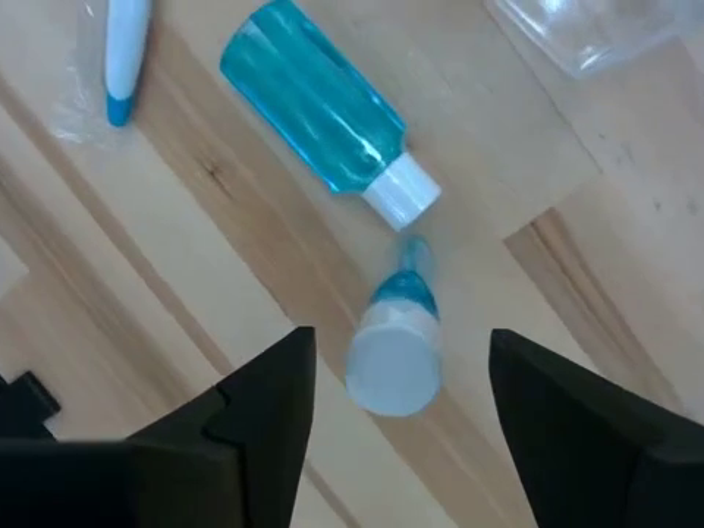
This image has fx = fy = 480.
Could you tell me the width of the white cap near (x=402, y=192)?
0.022 meters.

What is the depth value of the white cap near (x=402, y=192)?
0.167 meters.

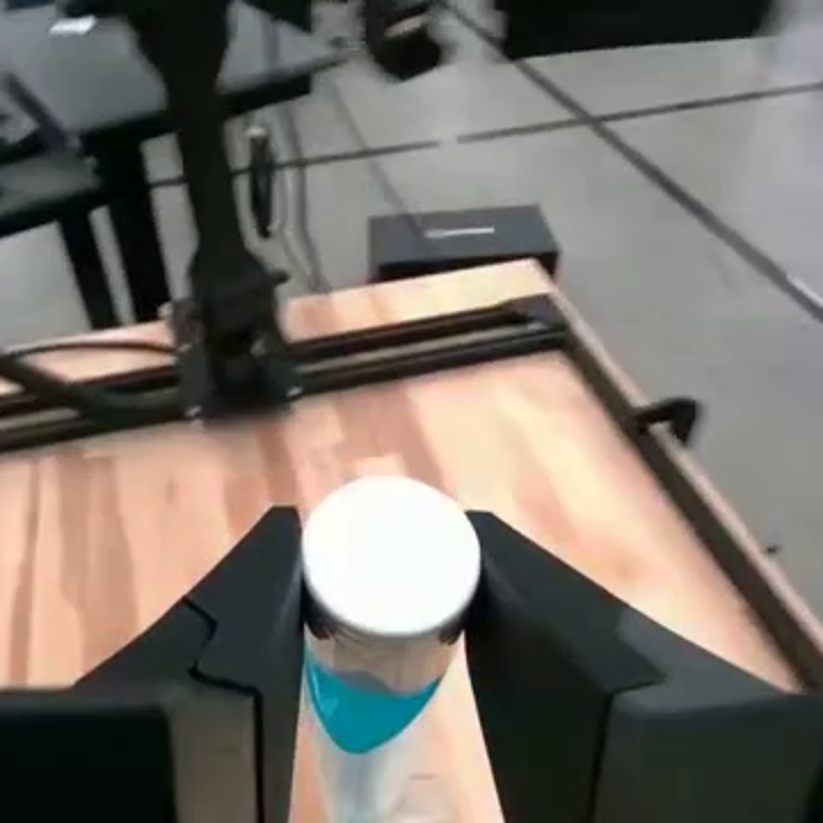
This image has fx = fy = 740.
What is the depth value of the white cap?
0.092 meters.

